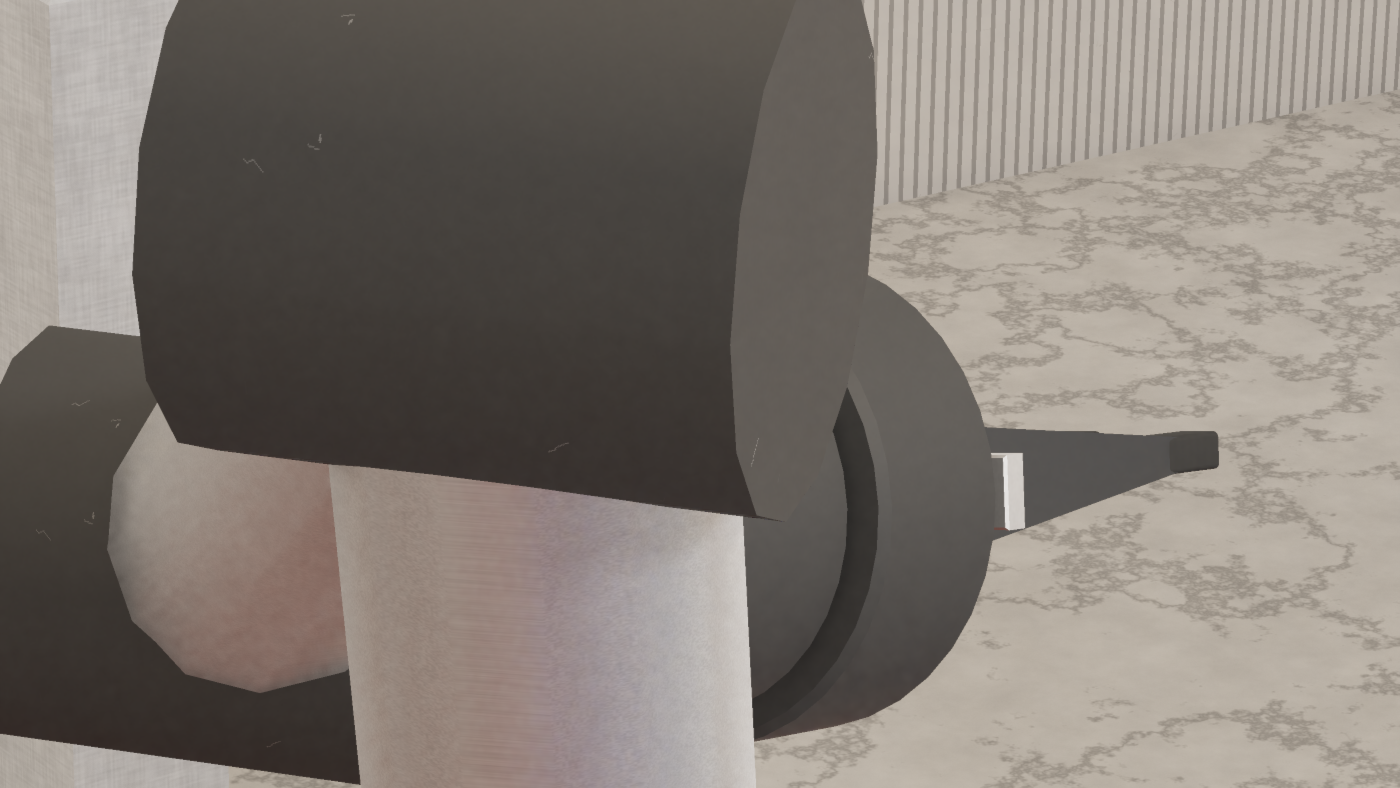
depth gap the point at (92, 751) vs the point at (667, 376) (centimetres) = 242
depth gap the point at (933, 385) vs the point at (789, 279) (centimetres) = 30
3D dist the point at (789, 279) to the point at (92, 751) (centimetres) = 244
